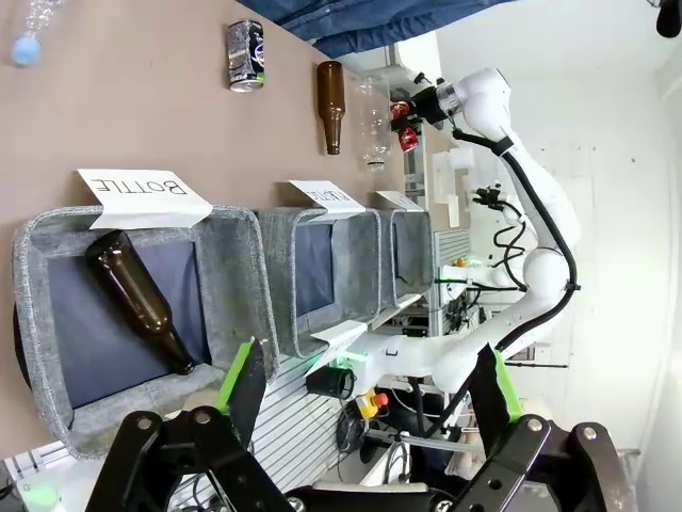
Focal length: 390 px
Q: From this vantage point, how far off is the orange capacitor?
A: I don't see the orange capacitor anywhere in the frame.
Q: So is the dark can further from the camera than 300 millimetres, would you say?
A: Yes.
